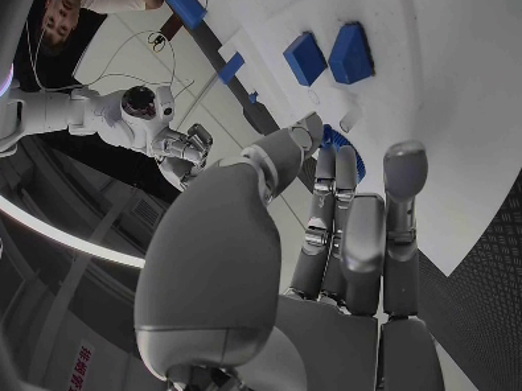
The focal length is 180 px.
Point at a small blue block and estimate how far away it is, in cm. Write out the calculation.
Location: (304, 56)
Opposite edges: (295, 40), (316, 78)
Size in the image = sqrt((316 - 295)**2 + (78 - 40)**2) = 43 px
Actual size ~ 2.3 cm
Depth = focal length * actual size / size in the image = 180 * 2.3 / 43 = 9.6 cm
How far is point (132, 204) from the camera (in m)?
2.03
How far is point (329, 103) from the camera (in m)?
0.15
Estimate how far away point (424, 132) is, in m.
0.08
